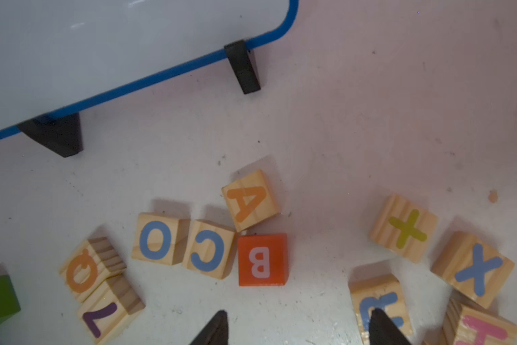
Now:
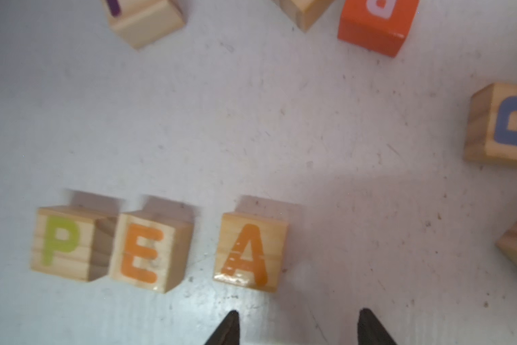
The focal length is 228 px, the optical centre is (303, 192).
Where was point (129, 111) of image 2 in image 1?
out of view
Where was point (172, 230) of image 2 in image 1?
out of view
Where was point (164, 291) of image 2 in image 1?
out of view
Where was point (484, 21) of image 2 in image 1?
[335, 230]
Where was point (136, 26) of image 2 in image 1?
[112, 334]
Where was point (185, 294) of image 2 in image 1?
out of view
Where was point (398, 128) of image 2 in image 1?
[307, 326]
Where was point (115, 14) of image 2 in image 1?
[96, 337]
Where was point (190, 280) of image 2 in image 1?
out of view
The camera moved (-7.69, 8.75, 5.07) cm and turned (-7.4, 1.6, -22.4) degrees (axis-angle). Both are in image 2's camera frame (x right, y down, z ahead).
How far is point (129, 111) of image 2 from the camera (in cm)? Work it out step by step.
In image 1: out of view, so can't triangulate
Depth ≈ 12.0 cm
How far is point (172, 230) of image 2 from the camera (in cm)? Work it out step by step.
In image 1: out of view, so can't triangulate
Depth ≈ 10.5 cm
